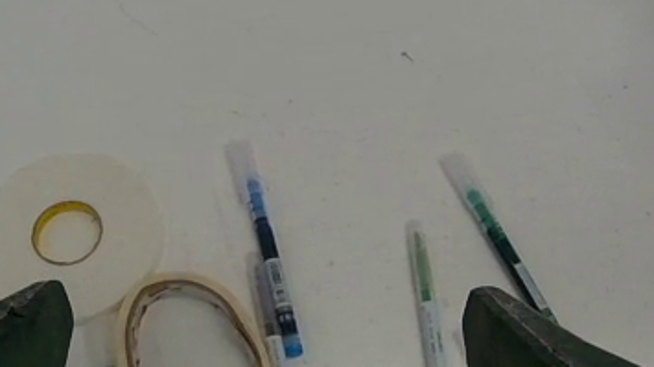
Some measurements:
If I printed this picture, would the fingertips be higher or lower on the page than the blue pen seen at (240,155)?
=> The fingertips are lower in the picture.
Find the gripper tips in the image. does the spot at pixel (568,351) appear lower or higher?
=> The spot at pixel (568,351) is lower in the image.
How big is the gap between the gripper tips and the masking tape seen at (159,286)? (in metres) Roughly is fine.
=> My estimate: 0.27 metres.
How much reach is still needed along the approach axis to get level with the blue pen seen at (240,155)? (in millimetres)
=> Something like 240 millimetres.
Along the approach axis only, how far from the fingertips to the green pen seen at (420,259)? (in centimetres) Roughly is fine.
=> Approx. 17 centimetres.
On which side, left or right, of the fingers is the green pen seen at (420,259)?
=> My answer: right.
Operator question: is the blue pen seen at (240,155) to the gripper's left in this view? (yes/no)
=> Yes
